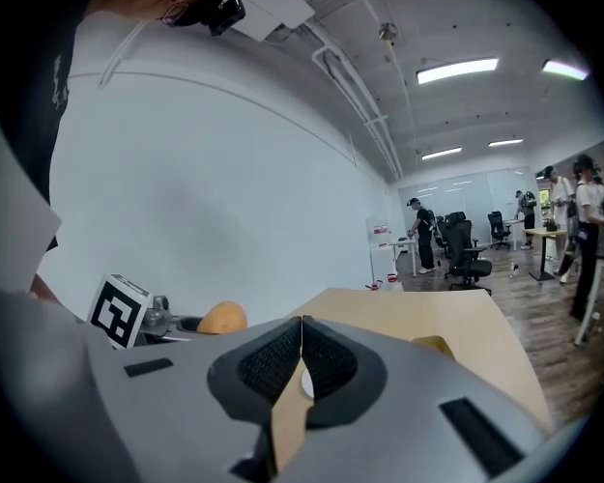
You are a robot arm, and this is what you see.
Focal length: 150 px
The depth of the spot at pixel (x=286, y=301) is 76 cm.
The depth of the spot at pixel (x=241, y=210) is 63 cm.
The depth of the spot at pixel (x=401, y=181) is 384 cm.
The depth of the spot at pixel (x=300, y=274) is 86 cm.
The depth of the spot at pixel (x=404, y=241) is 244 cm.
The depth of the spot at pixel (x=190, y=255) is 45 cm.
The distance from the camera to the spot at pixel (x=345, y=298) comes out to 82 cm.
The distance separating the spot at pixel (x=345, y=298) and the spot at pixel (x=300, y=274) is roughly 31 cm.
